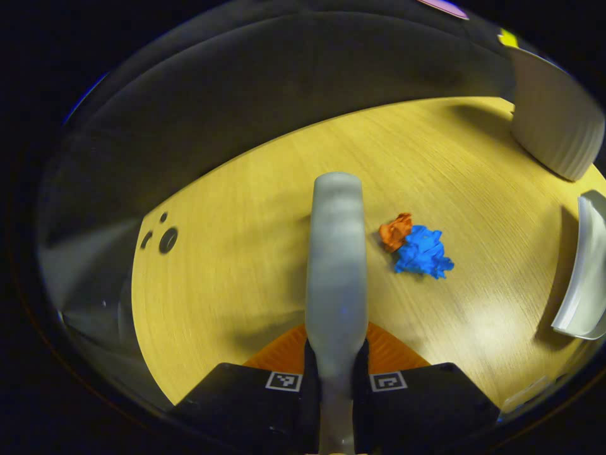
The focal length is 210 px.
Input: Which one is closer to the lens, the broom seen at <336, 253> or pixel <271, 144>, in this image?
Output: the broom seen at <336, 253>
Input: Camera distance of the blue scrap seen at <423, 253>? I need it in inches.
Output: approx. 5.5 inches
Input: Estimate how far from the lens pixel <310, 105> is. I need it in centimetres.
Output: approx. 28.9 centimetres
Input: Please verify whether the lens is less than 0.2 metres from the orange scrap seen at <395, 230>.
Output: yes
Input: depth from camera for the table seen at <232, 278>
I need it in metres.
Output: approx. 0.205 metres
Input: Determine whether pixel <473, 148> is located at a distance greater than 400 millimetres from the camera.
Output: no
